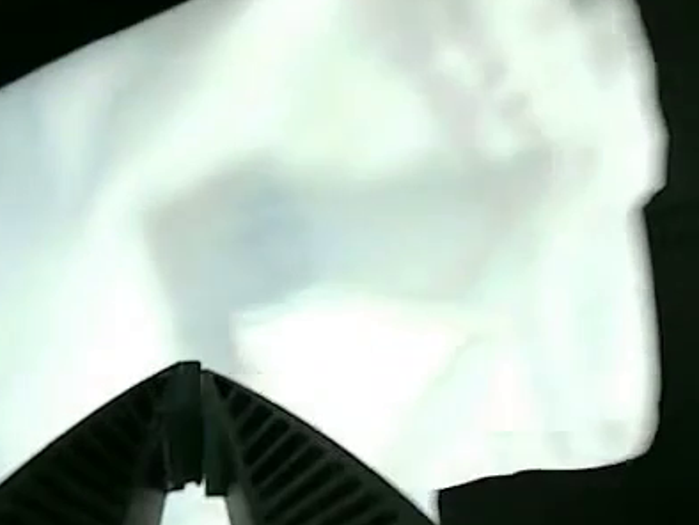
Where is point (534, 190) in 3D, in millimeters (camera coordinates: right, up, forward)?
(49, 19, 221)

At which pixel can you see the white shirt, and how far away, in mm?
(304,203), 219 mm

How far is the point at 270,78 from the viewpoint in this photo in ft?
0.699

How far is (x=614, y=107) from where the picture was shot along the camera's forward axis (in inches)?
8.68

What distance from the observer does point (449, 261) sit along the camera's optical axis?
0.728 ft

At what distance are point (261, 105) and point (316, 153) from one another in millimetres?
19

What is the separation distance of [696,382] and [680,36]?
0.092 meters

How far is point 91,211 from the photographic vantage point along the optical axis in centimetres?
21.4

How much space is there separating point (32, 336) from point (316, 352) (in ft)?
0.261

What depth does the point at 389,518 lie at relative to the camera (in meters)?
0.098

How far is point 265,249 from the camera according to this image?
220 mm

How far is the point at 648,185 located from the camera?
0.222 metres

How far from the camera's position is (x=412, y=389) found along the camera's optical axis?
0.740ft

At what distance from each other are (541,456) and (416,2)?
5.06 inches

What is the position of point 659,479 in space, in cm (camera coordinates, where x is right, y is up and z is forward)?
(8.5, -6.0, 22.9)
